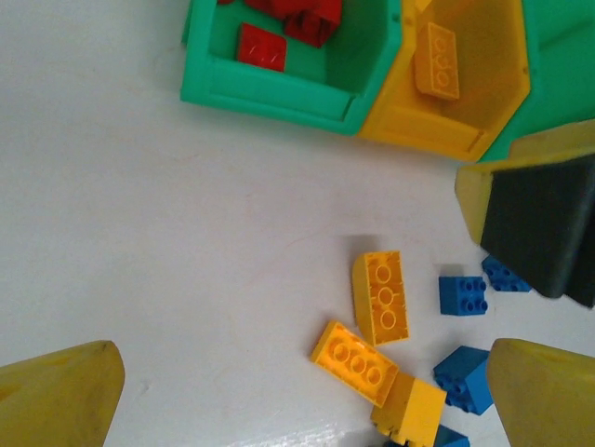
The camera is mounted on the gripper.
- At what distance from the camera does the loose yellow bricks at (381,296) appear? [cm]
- 26.6 cm.
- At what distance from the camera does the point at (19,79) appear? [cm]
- 20.1 cm.
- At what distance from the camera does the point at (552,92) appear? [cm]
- 36.5 cm.
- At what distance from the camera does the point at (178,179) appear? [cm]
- 23.0 cm.
